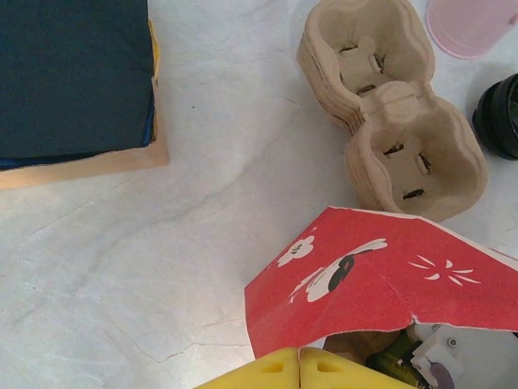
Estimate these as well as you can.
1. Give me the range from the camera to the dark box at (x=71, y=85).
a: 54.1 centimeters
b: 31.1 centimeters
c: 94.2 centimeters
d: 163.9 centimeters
b
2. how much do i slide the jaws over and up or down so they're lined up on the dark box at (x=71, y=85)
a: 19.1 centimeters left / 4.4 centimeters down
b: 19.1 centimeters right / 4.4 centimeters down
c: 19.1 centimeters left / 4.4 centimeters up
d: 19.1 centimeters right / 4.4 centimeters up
c
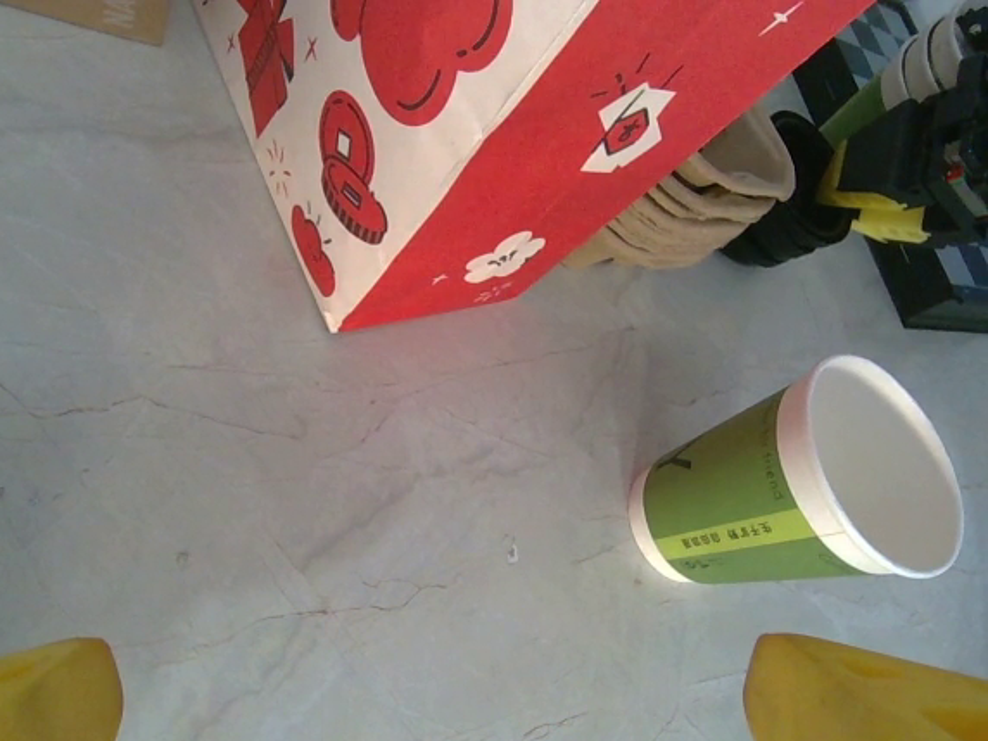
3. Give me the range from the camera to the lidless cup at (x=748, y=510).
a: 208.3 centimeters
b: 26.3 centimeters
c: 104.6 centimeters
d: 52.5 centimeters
b
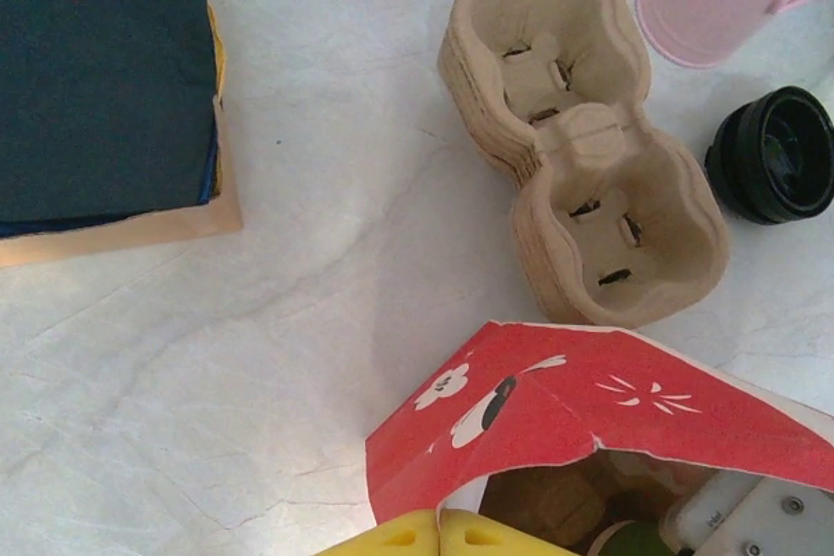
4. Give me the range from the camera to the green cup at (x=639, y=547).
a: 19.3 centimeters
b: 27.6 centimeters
b
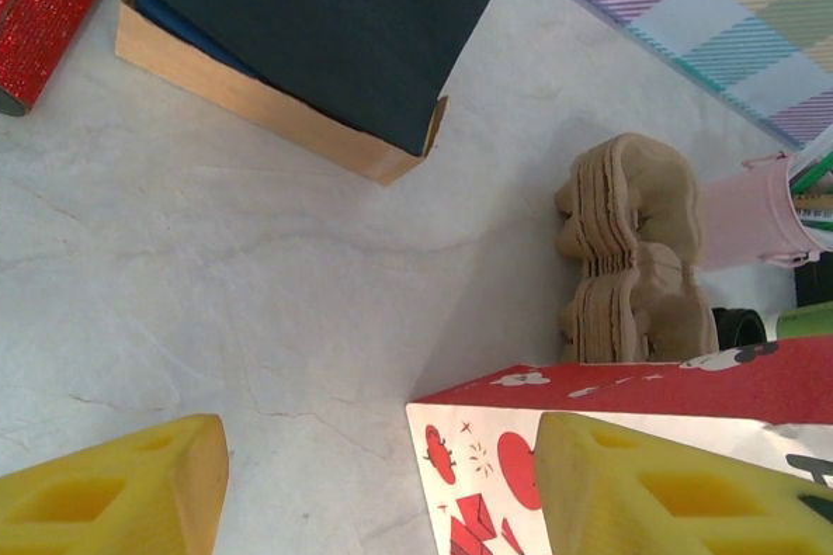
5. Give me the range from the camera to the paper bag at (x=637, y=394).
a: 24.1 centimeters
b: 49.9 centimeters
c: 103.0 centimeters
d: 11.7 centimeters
a
